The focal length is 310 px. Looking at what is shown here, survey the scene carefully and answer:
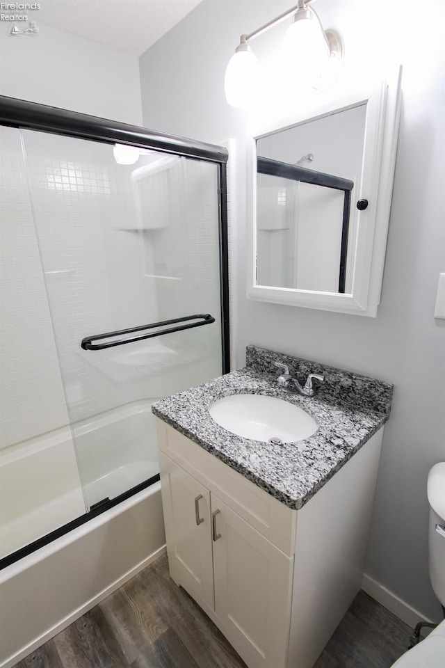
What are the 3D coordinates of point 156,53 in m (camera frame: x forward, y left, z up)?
(1.59, 0.34, 1.43)

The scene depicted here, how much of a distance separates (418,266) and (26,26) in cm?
190

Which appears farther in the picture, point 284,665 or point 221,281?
point 221,281

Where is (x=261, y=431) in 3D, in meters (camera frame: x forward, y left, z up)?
(1.15, -0.15, -0.36)

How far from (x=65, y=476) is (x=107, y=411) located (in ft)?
1.56

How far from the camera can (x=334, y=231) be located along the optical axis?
1.04 m

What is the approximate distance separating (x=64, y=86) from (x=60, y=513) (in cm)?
213

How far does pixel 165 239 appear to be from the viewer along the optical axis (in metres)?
1.69

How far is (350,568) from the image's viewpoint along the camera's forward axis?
1.13 m

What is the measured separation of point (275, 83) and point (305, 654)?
190cm

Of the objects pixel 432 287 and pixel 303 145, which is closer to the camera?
pixel 432 287

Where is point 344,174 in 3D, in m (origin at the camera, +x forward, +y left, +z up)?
(0.97, -0.38, 0.50)

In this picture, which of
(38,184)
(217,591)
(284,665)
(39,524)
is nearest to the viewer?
(284,665)

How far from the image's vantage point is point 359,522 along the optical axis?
1093 millimetres

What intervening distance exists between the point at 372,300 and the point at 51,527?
68.5 inches

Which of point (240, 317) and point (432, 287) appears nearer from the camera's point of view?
point (432, 287)

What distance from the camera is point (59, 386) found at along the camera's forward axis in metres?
1.79

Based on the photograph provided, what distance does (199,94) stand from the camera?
142 centimetres

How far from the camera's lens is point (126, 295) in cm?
171

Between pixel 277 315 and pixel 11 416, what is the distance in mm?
1491

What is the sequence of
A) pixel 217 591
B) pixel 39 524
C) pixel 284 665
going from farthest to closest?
1. pixel 39 524
2. pixel 217 591
3. pixel 284 665

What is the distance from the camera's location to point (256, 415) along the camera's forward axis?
1.21 meters

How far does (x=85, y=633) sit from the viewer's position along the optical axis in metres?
1.19
